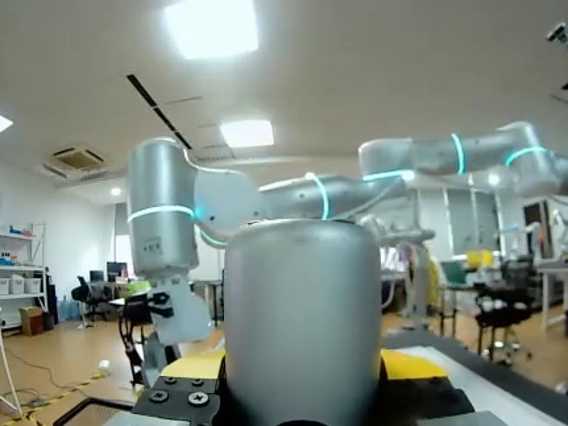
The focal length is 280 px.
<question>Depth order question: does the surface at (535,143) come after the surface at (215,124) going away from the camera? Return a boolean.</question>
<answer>False</answer>
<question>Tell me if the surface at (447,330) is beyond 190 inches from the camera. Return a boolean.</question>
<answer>False</answer>
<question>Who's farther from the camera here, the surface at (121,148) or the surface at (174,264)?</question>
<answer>The surface at (121,148)</answer>
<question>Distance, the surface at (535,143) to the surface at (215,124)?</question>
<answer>124.9 inches</answer>
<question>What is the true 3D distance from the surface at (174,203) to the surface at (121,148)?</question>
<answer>149.3 inches</answer>
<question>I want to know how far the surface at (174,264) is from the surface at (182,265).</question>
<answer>0.5 inches</answer>
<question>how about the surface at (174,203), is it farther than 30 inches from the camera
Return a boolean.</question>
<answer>False</answer>
